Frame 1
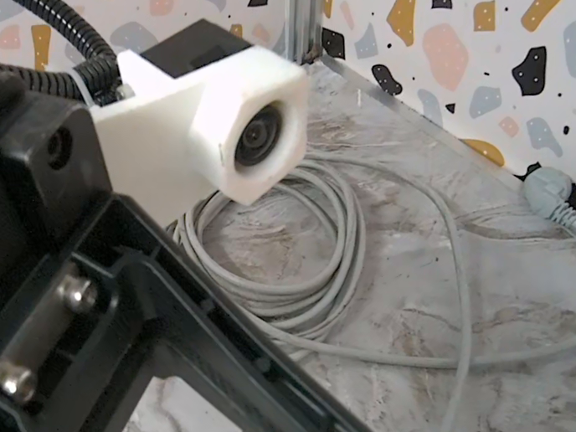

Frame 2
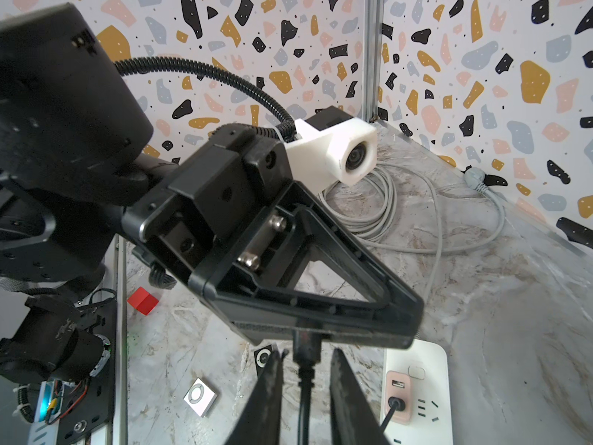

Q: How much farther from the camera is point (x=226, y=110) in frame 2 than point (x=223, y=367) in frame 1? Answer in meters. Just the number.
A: 0.474
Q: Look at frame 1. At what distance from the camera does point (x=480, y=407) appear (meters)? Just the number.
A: 0.439
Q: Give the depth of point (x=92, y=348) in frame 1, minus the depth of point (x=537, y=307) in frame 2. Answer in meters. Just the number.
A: -0.243
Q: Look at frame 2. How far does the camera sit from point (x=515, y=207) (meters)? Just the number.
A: 0.455
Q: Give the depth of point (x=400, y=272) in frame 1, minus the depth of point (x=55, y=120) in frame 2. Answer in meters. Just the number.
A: 0.420
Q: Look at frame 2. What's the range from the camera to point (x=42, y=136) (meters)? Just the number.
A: 0.105
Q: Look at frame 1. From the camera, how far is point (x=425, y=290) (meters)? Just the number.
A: 0.510
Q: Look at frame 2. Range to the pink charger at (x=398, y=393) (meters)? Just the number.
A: 0.256
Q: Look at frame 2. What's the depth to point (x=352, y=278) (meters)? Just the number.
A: 0.117
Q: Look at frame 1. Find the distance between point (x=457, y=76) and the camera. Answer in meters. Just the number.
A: 0.647
